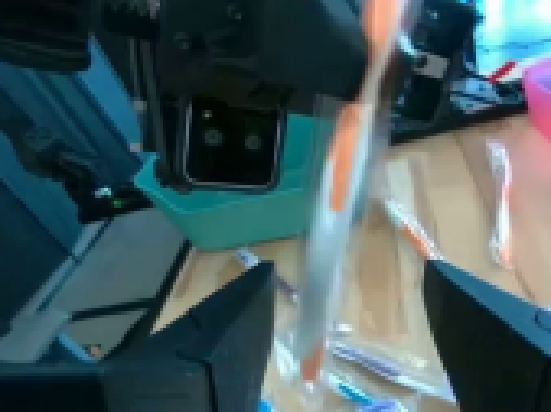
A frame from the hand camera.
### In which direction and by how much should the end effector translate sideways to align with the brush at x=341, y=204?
Looks like 0.2 in to the left.

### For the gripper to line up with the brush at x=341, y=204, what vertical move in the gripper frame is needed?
0.9 in up in the wrist view.

